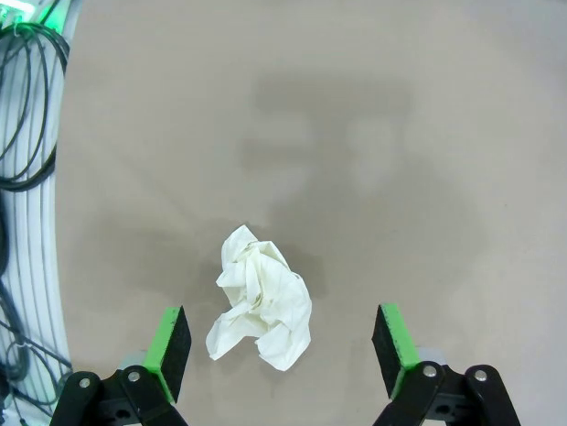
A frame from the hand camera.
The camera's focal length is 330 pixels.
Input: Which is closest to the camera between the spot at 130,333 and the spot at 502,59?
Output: spot at 502,59
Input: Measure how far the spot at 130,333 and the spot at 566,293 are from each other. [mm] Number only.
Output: 295
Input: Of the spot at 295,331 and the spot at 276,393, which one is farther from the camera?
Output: spot at 276,393
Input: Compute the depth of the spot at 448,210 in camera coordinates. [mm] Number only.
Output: 162
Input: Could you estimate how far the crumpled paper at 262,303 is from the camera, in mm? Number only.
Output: 143
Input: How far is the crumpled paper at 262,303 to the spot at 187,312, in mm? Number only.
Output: 65
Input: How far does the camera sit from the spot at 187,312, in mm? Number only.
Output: 184
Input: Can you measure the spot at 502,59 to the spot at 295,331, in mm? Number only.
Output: 185
